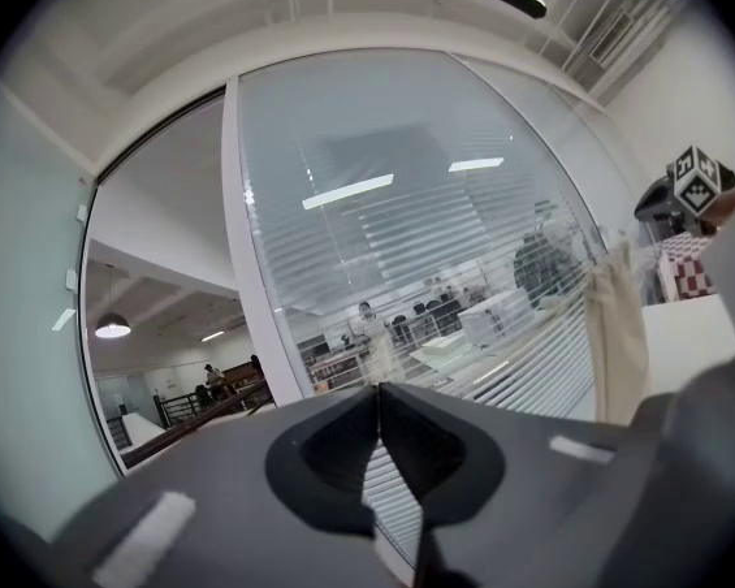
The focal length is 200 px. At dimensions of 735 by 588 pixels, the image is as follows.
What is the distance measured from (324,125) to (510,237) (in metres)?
0.592

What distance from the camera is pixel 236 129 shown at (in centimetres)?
41.0

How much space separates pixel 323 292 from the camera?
1.240 ft

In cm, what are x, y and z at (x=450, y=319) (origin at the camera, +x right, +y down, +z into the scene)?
(17.3, 5.3, 38.7)

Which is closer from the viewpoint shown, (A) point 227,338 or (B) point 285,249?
(B) point 285,249

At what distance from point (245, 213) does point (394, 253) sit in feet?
1.093

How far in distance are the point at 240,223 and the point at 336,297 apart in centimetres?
26.1

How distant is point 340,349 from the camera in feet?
1.190

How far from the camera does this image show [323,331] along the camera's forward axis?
0.365 m

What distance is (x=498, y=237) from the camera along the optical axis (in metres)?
0.425

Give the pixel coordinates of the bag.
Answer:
(617, 340)

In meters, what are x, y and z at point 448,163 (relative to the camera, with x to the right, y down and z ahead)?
(0.218, -0.356, 0.450)

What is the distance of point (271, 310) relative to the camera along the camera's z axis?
1.113 ft

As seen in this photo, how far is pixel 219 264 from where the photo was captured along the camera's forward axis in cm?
228.0

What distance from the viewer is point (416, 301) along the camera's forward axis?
39.1 centimetres

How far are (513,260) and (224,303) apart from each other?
157.69 inches

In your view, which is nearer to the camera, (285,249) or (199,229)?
(285,249)

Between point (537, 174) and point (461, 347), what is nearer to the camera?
point (461, 347)
